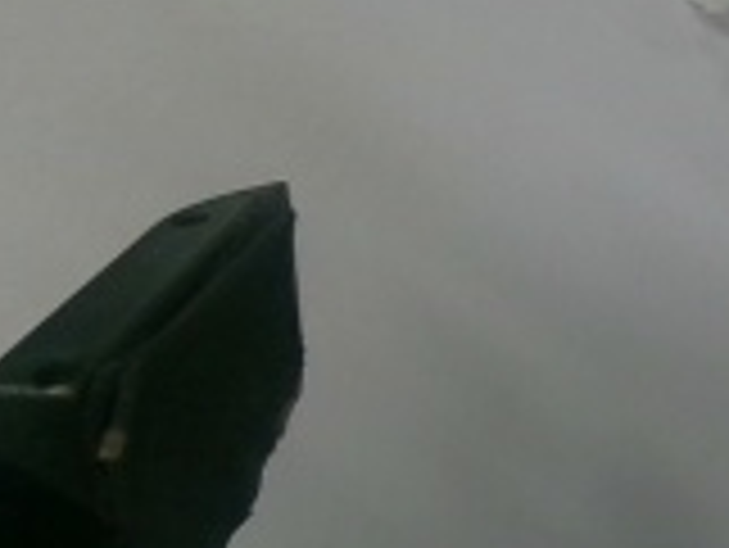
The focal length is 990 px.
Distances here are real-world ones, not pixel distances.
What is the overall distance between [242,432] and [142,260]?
0.017 metres

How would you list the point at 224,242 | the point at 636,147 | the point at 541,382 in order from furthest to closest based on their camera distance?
the point at 636,147 > the point at 541,382 > the point at 224,242

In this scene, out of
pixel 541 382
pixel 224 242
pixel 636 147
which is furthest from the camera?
pixel 636 147

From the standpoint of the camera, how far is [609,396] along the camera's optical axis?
204 mm

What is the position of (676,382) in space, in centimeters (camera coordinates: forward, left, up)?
(20.3, -6.6, -2.3)

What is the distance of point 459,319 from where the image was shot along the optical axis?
0.214m

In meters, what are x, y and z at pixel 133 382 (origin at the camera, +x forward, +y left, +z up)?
(0.073, 0.015, -0.007)

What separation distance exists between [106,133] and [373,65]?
6.3cm

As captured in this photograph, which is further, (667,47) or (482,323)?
(667,47)

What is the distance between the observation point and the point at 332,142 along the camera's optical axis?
235mm

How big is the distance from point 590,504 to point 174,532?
0.437ft

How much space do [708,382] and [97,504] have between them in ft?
0.520

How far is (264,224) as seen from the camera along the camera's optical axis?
0.306 feet

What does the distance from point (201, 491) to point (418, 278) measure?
0.140 meters

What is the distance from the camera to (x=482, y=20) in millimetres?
247

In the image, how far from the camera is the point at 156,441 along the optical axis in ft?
0.249

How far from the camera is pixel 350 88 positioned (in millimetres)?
242

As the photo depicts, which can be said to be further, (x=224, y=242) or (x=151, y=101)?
(x=151, y=101)

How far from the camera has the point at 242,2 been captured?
0.255m

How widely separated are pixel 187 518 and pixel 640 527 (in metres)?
0.134

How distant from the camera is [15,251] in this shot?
23.0 cm

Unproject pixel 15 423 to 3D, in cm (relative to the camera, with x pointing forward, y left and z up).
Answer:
(7.1, 2.2, -0.9)

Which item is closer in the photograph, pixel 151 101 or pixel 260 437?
pixel 260 437
